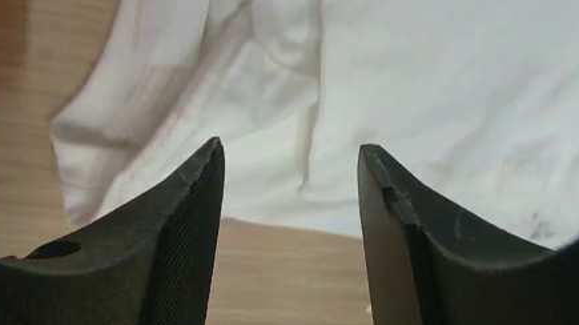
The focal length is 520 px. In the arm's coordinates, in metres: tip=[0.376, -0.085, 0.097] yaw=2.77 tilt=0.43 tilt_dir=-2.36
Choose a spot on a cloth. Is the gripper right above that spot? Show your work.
Cloth: pixel (495, 4)
Spot straight below the gripper: (263, 53)
Gap right in the picture ≈ 0.103 m
Gap up in the picture ≈ 0.013 m
Picture right, in the arm's axes = (cos(yaw), sin(yaw)) = (cos(2.77), sin(2.77)) = (-0.932, 0.363)
Picture up, in the arm's axes = (-sin(yaw), cos(yaw)) = (-0.363, -0.932)
Move = gap right × picture right + gap up × picture up = 0.103 × (-0.932, 0.363) + 0.013 × (-0.363, -0.932) = (-0.101, 0.025) m
New position = tip + move = (0.376, -0.085) + (-0.101, 0.025) = (0.275, -0.060) m
Distance to move = √((-0.101)² + 0.025²) = 0.104 m
Lined up (within 0.02 m)? 0.104 ≥ 0.02, so no
